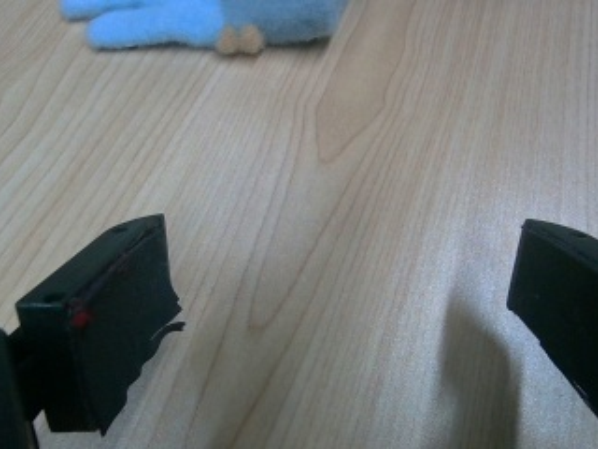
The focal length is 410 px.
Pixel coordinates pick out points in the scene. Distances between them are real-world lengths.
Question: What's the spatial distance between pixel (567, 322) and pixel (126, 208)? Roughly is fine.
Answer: 5 in

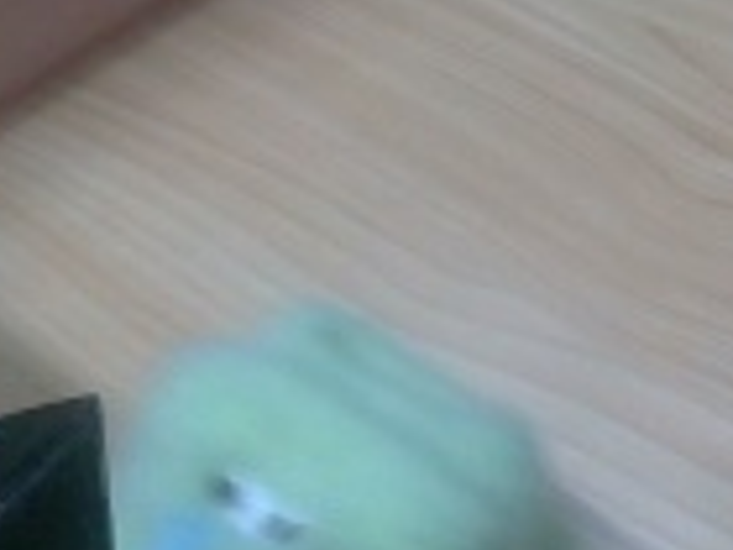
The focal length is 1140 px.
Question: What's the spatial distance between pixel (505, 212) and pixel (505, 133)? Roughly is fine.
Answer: 1 in

